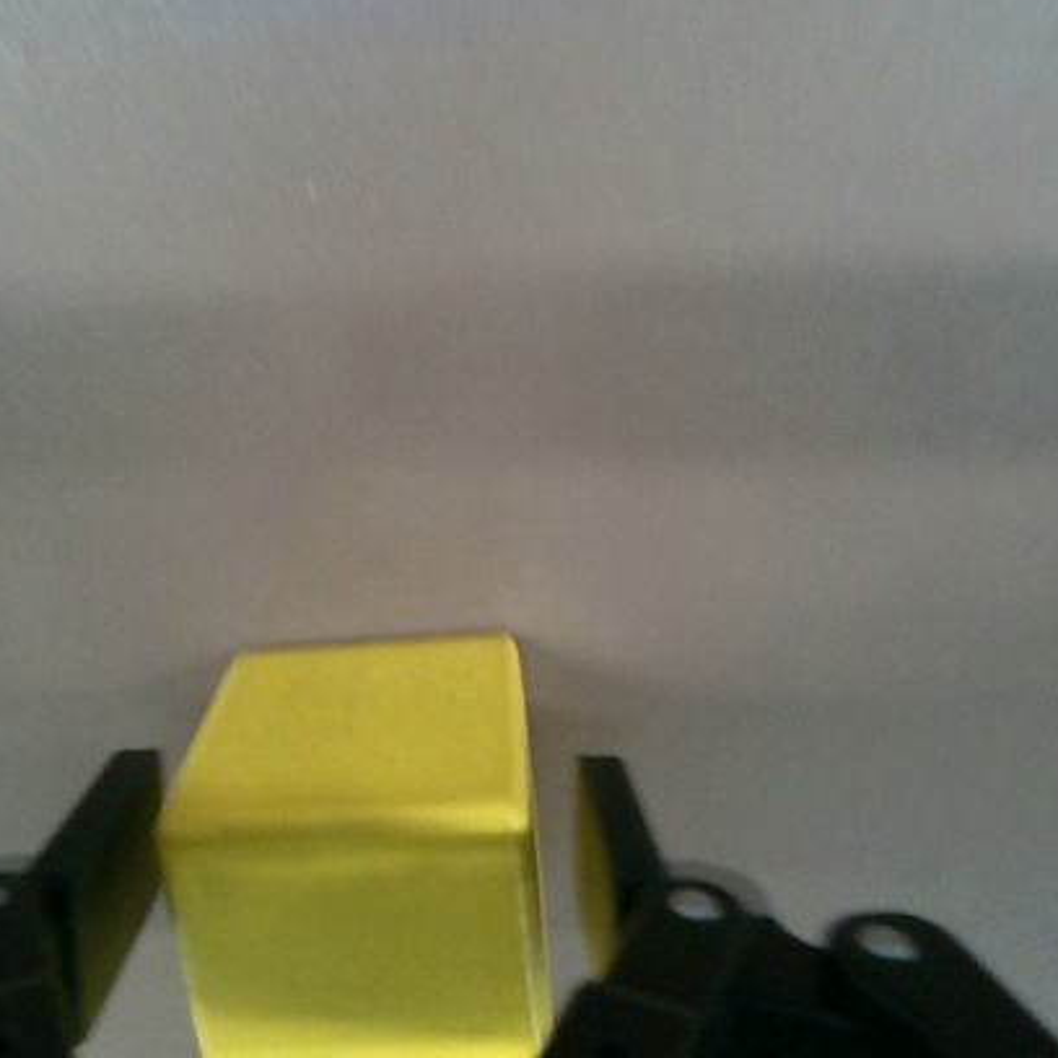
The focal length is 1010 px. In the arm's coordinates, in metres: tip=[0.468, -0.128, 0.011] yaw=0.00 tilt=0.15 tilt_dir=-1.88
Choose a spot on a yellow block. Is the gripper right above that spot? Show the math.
Yellow block: at (346, 823)
Going straight down, the gripper lands at: (375, 804)
Offset right in the image ≈ 0.000 m
Offset up in the image ≈ 0.017 m
Image right, in the arm's axes = (cos(yaw), sin(yaw)) = (cos(0.00), sin(0.00)) = (1.000, 0.000)
Image up, in the arm's axes = (-sin(yaw), cos(yaw)) = (0.000, 1.000)
Move = offset right · image right + offset up · image up = 0.000 · (1.000, 0.000) + 0.017 · (0.000, 1.000) = (0.000, 0.017) m
Goal = tip + move = (0.468, -0.128) + (0.000, 0.017) = (0.468, -0.111) m
Distance to move = √(0.000² + 0.017²) = 0.017 m
Lined up (within 0.02 m)? 0.017 < 0.02, so yes
